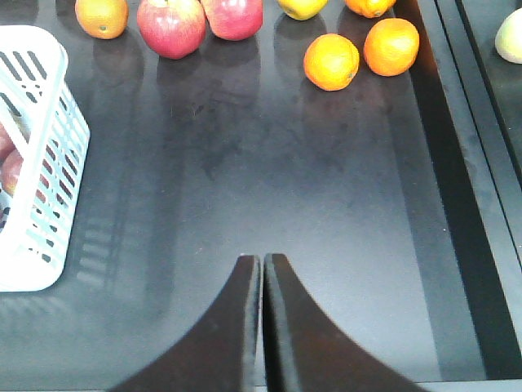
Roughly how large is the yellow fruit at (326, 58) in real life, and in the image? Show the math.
Physical size ≈ 7.4 cm
Endpoints: (308, 46), (353, 76)
Size in the image = √((353 - 308)² + (76 - 46)²) = 54 px
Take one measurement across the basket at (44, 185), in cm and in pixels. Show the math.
Physical size ≈ 27.6 cm
Endpoints: (44, 30), (44, 287)
Size in the image = 287 - 30 = 257 px
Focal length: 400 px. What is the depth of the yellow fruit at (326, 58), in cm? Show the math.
Depth = focal length × physical size / size in the image = 400 × 7.4 / 54 = 54.8 cm
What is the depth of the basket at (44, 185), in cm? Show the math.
Depth = focal length × physical size / size in the image = 400 × 27.6 / 257 = 43.0 cm
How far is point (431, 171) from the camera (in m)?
0.527
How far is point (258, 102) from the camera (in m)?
0.581
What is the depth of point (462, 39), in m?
0.540
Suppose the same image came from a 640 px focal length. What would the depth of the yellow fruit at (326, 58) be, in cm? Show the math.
Depth = focal length × physical size / size in the image = 640 × 7.4 / 54 = 87.7 cm
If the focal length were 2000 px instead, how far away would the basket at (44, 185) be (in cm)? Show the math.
Depth = focal length × physical size / size in the image = 2000 × 27.6 / 257 = 214.8 cm
